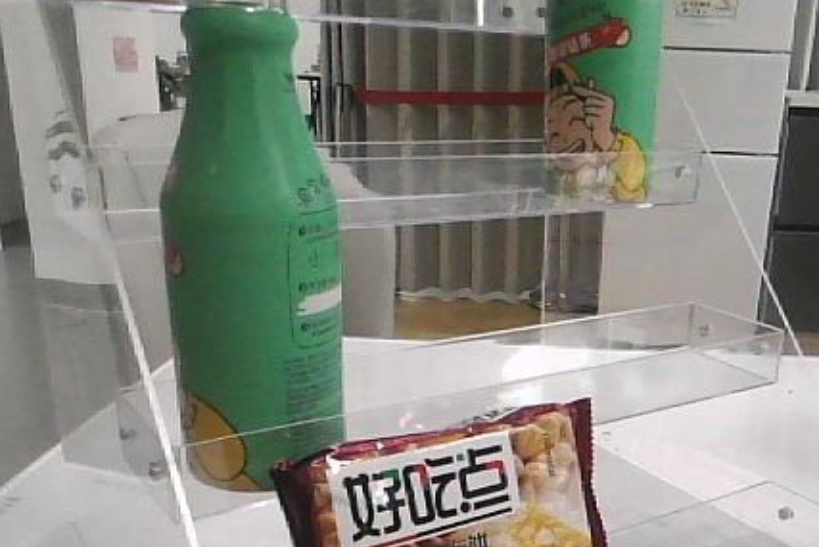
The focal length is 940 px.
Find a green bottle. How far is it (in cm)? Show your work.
Position in the image: (250, 202)
Endpoints: (163, 242), (337, 231)
Size in pixels = √((337 - 163)² + (242 - 231)²) = 174 px
Real size ≈ 6.3 cm
Depth = focal length × real size / size in pixels = 940 × 6.3 / 174 = 34.0 cm
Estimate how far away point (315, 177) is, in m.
0.355
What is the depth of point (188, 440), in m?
0.378
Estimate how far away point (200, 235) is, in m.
0.342
